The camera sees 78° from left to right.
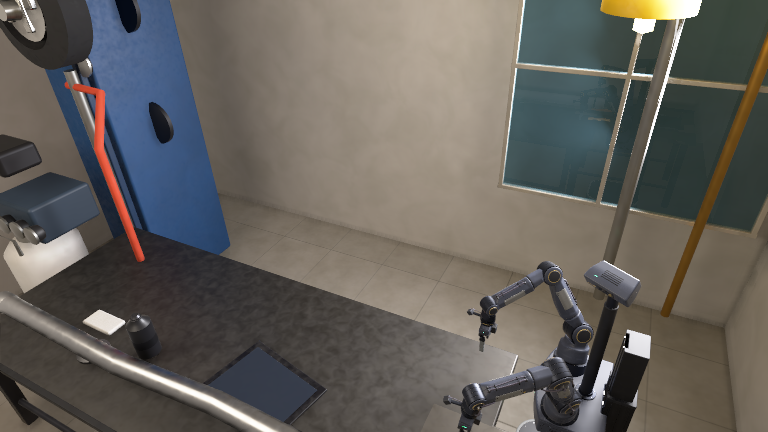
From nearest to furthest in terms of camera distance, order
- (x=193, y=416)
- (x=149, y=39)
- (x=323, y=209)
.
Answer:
1. (x=193, y=416)
2. (x=149, y=39)
3. (x=323, y=209)

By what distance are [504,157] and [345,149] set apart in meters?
1.56

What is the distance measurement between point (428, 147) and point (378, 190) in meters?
0.72

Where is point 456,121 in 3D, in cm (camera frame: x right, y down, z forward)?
(57.2, -74.5, 378.0)

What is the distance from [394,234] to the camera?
4674mm

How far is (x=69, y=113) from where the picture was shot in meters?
3.41

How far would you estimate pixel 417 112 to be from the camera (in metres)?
3.90

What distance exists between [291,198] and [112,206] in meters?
1.75

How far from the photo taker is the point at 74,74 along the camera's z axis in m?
2.98

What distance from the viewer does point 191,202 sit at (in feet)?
13.26

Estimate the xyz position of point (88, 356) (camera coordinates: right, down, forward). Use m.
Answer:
(-1.477, 0.702, 2.396)

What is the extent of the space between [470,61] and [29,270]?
353.1cm

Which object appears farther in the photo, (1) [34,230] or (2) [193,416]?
(1) [34,230]

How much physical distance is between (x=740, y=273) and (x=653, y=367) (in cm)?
90.7

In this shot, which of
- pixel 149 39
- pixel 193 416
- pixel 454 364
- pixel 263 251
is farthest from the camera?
pixel 263 251

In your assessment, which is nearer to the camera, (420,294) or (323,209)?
(420,294)

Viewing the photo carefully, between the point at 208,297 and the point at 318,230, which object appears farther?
the point at 318,230

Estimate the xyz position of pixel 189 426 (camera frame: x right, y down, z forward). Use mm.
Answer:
(-886, 959, 2183)

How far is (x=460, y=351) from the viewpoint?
250.5 cm

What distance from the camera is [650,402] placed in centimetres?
310.2

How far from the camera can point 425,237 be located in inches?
177.72

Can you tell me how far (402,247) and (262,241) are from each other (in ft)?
4.57

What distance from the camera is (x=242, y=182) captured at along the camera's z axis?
17.454ft
